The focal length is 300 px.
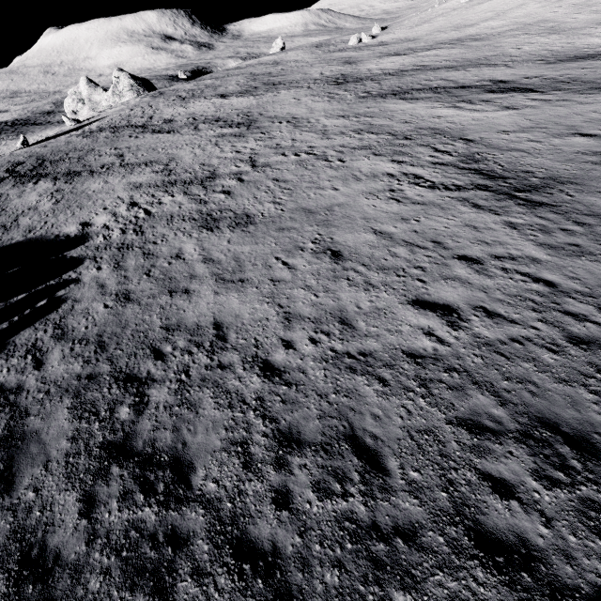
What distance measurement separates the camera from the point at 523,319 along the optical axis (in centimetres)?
866

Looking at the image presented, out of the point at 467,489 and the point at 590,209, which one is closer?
the point at 467,489

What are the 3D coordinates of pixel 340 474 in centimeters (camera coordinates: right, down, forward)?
(81, 354, 610)

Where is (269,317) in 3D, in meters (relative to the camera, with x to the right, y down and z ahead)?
(-1.03, 0.59, 10.12)

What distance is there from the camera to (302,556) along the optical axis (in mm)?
5129

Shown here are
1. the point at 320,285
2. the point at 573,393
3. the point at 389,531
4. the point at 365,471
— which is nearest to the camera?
the point at 389,531

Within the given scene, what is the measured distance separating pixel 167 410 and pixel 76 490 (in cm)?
231

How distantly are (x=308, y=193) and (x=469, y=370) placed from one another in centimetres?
1309

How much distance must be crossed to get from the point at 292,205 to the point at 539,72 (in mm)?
37139

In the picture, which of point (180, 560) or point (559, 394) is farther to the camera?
point (559, 394)

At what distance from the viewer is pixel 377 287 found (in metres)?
10.5

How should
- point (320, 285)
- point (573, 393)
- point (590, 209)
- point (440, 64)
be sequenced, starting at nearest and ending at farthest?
point (573, 393) < point (320, 285) < point (590, 209) < point (440, 64)

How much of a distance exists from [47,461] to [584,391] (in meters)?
12.6

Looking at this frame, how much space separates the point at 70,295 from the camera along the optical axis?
12672 millimetres

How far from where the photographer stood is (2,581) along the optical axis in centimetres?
541

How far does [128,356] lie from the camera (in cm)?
963

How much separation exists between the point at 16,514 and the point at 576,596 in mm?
10166

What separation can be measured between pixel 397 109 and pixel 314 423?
32.0 m

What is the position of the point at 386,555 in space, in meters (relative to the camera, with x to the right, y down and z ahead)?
(1.43, 4.24, 5.00)

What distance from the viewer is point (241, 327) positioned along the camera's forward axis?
997 centimetres

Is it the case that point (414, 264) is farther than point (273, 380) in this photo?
Yes

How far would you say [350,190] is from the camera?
17.0m

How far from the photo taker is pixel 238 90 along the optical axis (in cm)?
5322
